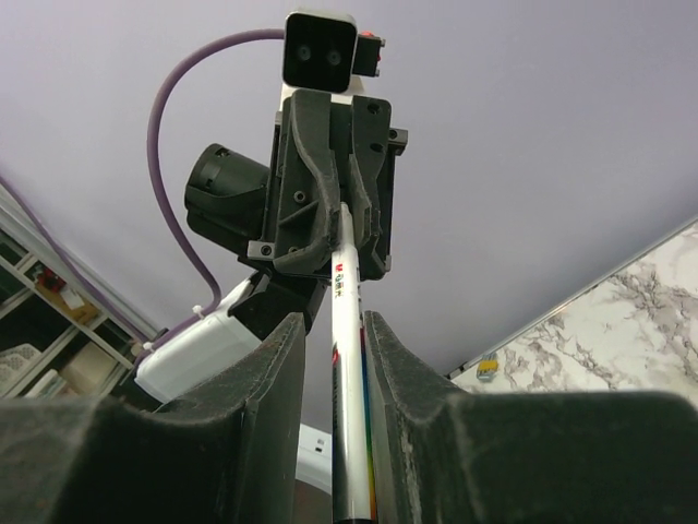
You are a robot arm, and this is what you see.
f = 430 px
So which is further, point column 658, row 362 or point column 15, row 191?
Options: point column 658, row 362 | point column 15, row 191
=> point column 15, row 191
So how far away from us is point column 501, row 264 in this picture?
Options: 2480 millimeters | 4553 millimeters | 1351 millimeters | 736 millimeters
=> 736 millimeters
From where the camera stands, is point column 25, row 227 or point column 302, row 45 closer?
Options: point column 302, row 45 | point column 25, row 227
=> point column 302, row 45
Report the point-to-point distance between point column 25, row 227 and point column 560, row 366.
Options: 1490 millimeters | 835 millimeters | 468 millimeters
=> 835 millimeters
Point column 48, row 26 — depth?
Options: 1991 millimeters | 568 millimeters | 1064 millimeters | 304 millimeters
=> 568 millimeters
Where along the depth axis is point column 560, row 366, counting from the camera?
Options: 1535 millimeters | 628 millimeters | 982 millimeters
=> 628 millimeters
